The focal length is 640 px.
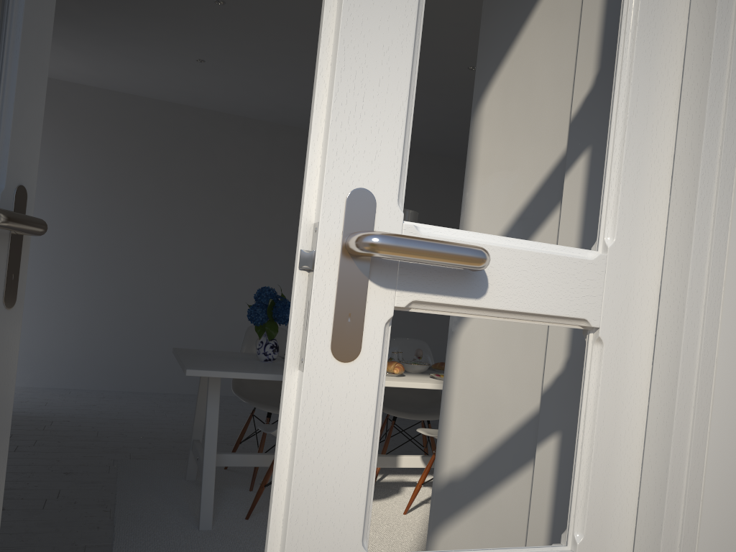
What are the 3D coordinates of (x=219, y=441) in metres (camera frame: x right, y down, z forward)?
(-0.96, 0.91, 4.12)

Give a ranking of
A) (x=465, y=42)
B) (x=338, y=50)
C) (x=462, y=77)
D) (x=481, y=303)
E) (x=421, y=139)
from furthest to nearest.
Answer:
1. (x=421, y=139)
2. (x=462, y=77)
3. (x=465, y=42)
4. (x=481, y=303)
5. (x=338, y=50)

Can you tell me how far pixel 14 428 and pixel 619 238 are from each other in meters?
4.02

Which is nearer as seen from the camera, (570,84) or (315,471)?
(315,471)

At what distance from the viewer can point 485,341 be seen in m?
1.63

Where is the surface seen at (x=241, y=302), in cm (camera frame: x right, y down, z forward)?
(-117, 1, 591)

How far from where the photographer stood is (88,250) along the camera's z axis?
5.43 metres

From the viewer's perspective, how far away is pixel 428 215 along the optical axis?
654 centimetres

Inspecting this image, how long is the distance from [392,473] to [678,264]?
3028 millimetres

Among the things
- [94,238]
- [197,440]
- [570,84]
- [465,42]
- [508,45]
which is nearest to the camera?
[570,84]

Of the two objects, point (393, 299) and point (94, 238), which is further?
point (94, 238)

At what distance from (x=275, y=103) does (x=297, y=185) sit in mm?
902

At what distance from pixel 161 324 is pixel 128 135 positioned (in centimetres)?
166

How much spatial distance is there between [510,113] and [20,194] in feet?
3.72

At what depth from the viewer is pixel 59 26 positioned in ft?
13.6

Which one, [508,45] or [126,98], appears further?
[126,98]

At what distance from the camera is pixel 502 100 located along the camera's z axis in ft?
5.48

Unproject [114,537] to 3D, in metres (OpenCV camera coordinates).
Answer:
(-0.96, 0.90, 2.42)

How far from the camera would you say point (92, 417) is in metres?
4.44

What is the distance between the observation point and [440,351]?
6.65 metres

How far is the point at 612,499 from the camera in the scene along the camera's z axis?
953 millimetres

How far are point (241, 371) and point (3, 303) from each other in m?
1.52

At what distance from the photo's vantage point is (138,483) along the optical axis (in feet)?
10.1
